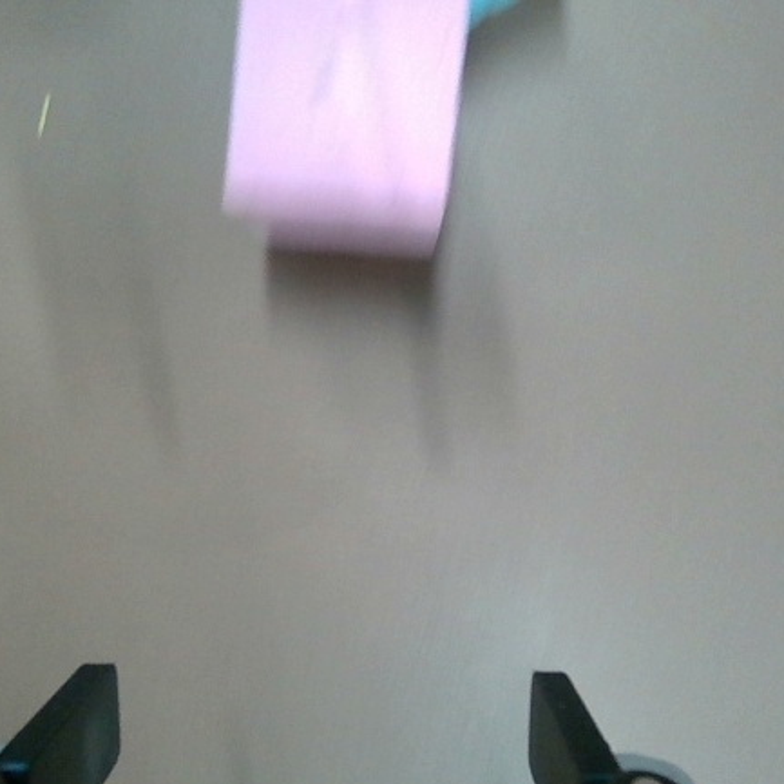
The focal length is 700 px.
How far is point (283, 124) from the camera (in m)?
0.188
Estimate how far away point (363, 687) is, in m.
0.262
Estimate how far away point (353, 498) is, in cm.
25.5
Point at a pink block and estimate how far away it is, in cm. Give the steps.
Position in the image: (346, 100)
Edges: (233, 111), (453, 130)
Span in the image = sqrt((453 - 233)**2 + (130 - 111)**2) = 221 px
Actual span ~ 5.9 cm
Depth = focal length * actual span / span in the image = 700 * 5.9 / 221 = 18.7 cm
